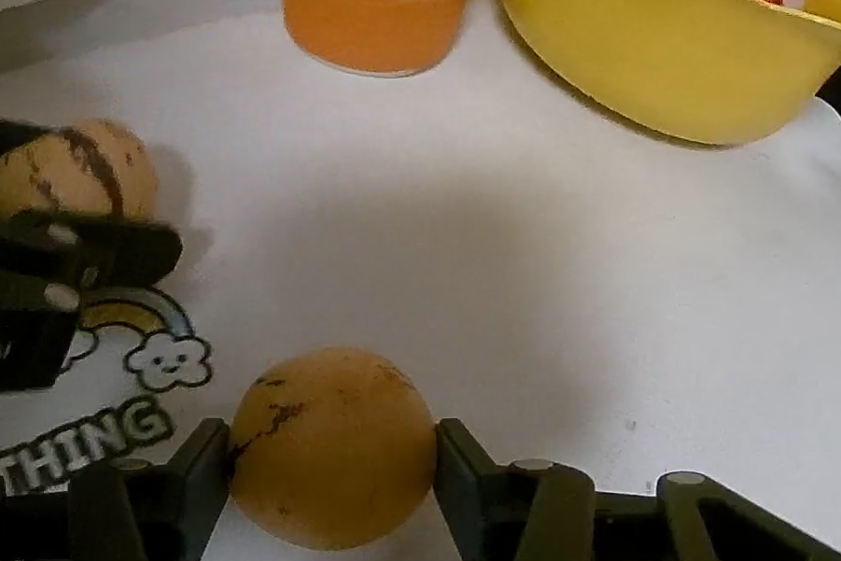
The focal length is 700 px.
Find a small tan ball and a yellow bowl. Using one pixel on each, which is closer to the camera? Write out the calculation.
Small tan ball: at (331, 435), depth ≈ 12.5 cm
Yellow bowl: at (652, 35), depth ≈ 23.9 cm
Compare the depths: 12.5 < 23.9
Answer: small tan ball
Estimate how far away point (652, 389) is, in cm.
20.8
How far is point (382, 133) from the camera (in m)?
0.267
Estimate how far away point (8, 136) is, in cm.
18.6
